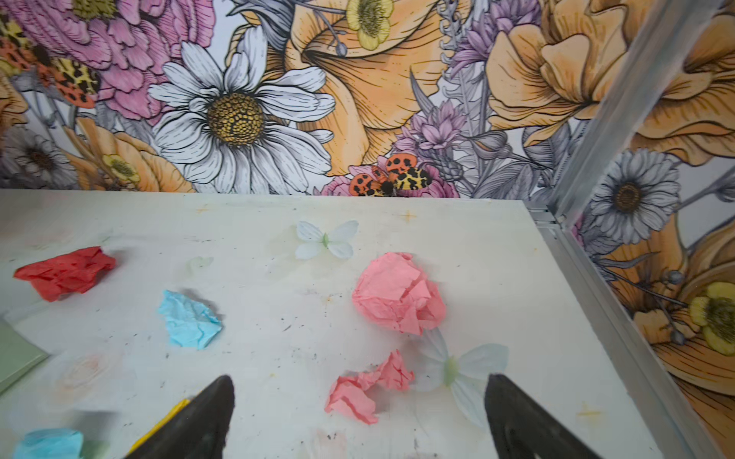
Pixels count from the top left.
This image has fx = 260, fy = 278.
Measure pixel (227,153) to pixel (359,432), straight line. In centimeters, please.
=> 46.1 cm
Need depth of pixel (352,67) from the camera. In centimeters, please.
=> 36.3 cm
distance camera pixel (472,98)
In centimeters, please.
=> 37.8 cm
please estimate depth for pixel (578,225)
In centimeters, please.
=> 44.9 cm
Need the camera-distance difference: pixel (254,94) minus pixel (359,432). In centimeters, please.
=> 16.2 cm
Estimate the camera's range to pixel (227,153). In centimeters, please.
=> 47.0 cm
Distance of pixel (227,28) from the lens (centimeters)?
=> 34.7 cm
